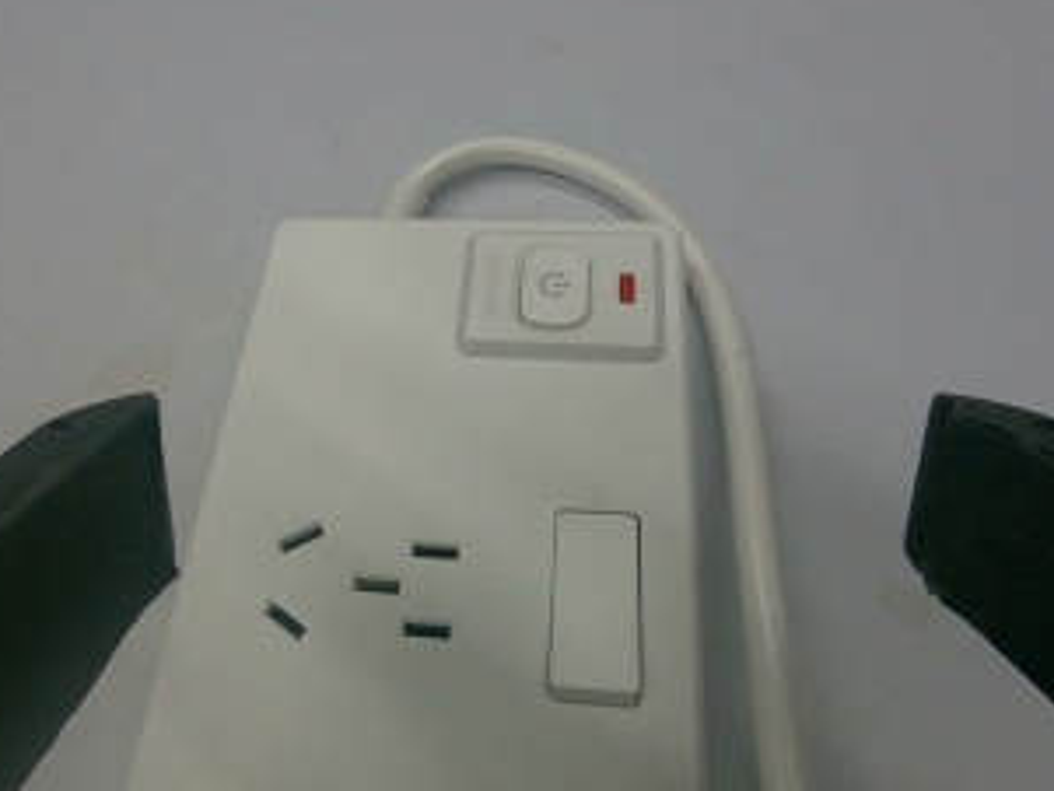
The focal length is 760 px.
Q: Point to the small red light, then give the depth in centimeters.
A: (628, 288), 14 centimeters
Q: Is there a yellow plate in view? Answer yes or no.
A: No
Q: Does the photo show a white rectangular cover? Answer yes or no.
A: Yes
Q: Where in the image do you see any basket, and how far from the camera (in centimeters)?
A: Not in the image
